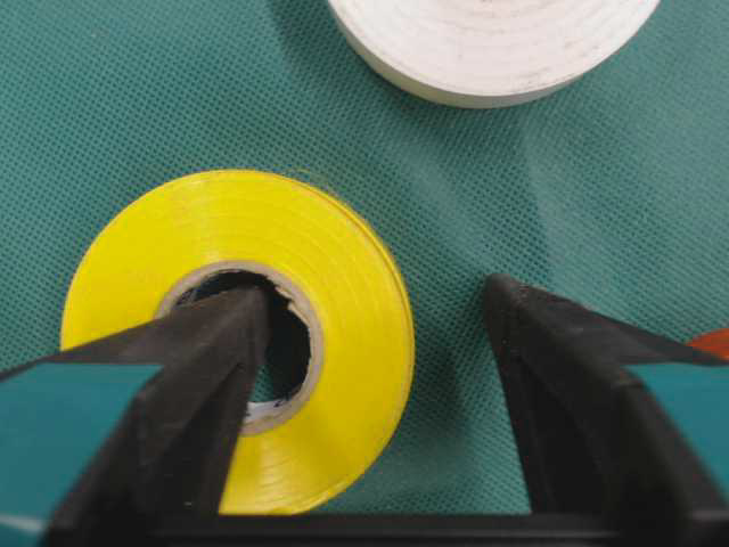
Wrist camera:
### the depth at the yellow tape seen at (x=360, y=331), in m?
~0.147 meters

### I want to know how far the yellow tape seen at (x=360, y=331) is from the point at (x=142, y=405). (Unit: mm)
~61 millimeters

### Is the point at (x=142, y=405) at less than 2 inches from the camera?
no

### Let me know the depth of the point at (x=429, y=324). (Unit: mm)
~167 millimeters

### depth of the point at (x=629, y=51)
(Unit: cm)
~16.1 centimeters

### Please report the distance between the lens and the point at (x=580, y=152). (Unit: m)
~0.163 meters

